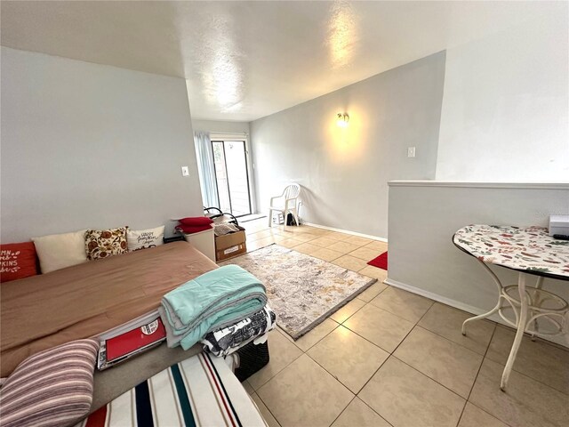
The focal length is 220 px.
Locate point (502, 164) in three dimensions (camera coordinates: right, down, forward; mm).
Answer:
(2273, -514, 2303)

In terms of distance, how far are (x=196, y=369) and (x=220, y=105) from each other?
13.1 feet

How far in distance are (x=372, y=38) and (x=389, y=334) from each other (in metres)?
2.56

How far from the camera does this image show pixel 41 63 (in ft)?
6.34

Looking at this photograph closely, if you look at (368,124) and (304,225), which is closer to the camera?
(368,124)

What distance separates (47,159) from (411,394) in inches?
130

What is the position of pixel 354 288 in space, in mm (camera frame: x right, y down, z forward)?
(696, 750, 2207)

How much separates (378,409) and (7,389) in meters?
1.53

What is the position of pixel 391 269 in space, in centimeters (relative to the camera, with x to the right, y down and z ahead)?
(108, 57, 223)

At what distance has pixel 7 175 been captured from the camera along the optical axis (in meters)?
1.87

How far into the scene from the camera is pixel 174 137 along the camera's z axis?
2.66m

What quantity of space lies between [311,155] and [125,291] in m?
3.51

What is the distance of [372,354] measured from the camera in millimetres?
1476

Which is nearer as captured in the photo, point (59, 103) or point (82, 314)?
point (82, 314)

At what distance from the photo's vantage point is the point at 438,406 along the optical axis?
3.76 ft

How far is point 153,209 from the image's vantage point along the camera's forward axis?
261 centimetres

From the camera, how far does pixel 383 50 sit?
2307mm

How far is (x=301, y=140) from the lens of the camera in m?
4.28

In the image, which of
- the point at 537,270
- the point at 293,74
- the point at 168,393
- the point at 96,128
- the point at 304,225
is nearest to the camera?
the point at 168,393

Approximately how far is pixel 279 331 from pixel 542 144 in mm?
2939

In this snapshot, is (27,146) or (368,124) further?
(368,124)

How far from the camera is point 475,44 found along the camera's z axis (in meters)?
2.24

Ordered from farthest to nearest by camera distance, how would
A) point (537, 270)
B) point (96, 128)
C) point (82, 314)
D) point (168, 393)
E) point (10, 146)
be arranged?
point (96, 128) → point (10, 146) → point (82, 314) → point (537, 270) → point (168, 393)
